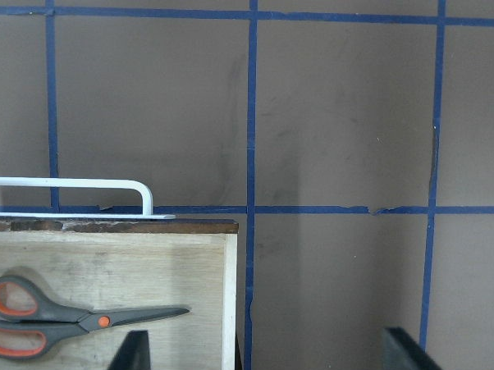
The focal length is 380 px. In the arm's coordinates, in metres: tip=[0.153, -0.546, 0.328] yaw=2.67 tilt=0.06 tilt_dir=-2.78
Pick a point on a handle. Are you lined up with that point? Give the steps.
Handle: pixel (5, 340)
Going straight down, the gripper lands at: (240, 255)
Gap right in the image ≈ -0.224 m
Gap up in the image ≈ -0.083 m
Image right, in the arm's axes = (cos(yaw), sin(yaw)) = (cos(2.67), sin(2.67)) = (-0.891, 0.454)
Image up, in the arm's axes = (-sin(yaw), cos(yaw)) = (-0.454, -0.891)
Move = gap right * image right + gap up * image up = -0.224 * (-0.891, 0.454) + (-0.083) * (-0.454, -0.891) = (0.237, -0.028) m
New position = tip + move = (0.153, -0.546) + (0.237, -0.028) = (0.390, -0.574) m
Distance to move = sqrt(0.237^2 + (-0.028)^2) = 0.239 m
Lined up (within 0.02 m)? 0.239 >= 0.02, so no
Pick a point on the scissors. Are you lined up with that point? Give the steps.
Scissors: pixel (39, 323)
Going straight down, the gripper lands at: (240, 255)
Gap right in the image ≈ -0.189 m
Gap up in the image ≈ -0.067 m
Image right, in the arm's axes = (cos(yaw), sin(yaw)) = (cos(2.67), sin(2.67)) = (-0.891, 0.454)
Image up, in the arm's axes = (-sin(yaw), cos(yaw)) = (-0.454, -0.891)
Move = gap right * image right + gap up * image up = -0.189 * (-0.891, 0.454) + (-0.067) * (-0.454, -0.891) = (0.199, -0.026) m
New position = tip + move = (0.153, -0.546) + (0.199, -0.026) = (0.352, -0.572) m
Distance to move = sqrt(0.199^2 + (-0.026)^2) = 0.201 m
Lined up (within 0.02 m)? 0.201 >= 0.02, so no
